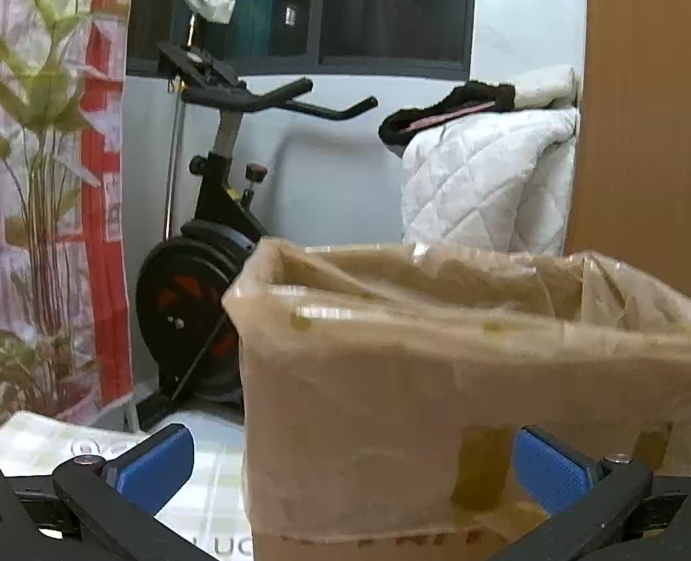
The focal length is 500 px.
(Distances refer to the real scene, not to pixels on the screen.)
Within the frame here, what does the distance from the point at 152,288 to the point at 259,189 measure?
0.47m

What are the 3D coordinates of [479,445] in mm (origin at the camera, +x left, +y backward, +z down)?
(-66, -228, 80)

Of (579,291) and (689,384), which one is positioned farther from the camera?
(579,291)

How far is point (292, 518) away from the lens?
239 millimetres

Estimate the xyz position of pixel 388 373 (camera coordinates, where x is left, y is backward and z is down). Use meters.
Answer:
(-0.019, -0.215, 0.041)

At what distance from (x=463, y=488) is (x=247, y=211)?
3.550 ft

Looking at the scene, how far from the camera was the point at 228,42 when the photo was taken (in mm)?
1654

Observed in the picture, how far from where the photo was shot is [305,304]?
21.7 cm

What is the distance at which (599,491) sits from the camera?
0.08 m

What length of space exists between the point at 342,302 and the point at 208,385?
125.8 centimetres

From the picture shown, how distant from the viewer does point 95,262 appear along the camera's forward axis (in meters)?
0.97

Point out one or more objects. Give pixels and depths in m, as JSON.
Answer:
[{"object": "wooden panel", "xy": [675, 129], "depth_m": 0.548}, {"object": "exercise bike", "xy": [216, 235], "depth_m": 1.233}, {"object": "checked tablecloth", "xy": [50, 448], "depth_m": 0.429}, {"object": "white quilt", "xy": [489, 182], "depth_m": 0.792}, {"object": "taped cardboard box", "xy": [469, 381], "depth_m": 0.217}]

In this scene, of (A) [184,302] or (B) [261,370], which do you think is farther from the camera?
(A) [184,302]

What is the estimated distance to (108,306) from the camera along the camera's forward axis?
1.02 metres

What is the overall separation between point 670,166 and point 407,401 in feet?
1.91

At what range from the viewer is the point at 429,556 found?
0.25m

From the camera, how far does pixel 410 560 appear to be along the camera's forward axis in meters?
0.25

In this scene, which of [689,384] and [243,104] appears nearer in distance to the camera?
[689,384]
